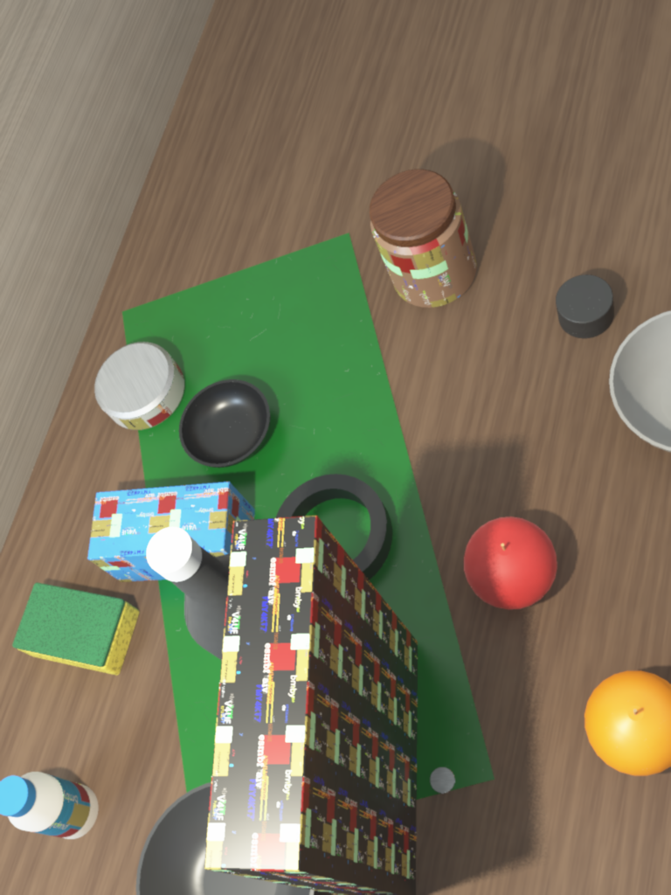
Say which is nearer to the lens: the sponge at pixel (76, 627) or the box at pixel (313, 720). the box
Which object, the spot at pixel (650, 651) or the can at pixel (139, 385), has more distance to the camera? the can at pixel (139, 385)
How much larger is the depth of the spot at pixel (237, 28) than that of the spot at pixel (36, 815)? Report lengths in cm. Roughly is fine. 43 cm
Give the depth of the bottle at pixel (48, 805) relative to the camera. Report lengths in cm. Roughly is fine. 87 cm
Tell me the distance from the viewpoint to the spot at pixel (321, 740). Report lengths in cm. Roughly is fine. 63 cm
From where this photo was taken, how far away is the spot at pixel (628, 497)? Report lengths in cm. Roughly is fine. 92 cm
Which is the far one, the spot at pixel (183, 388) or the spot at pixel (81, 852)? the spot at pixel (183, 388)
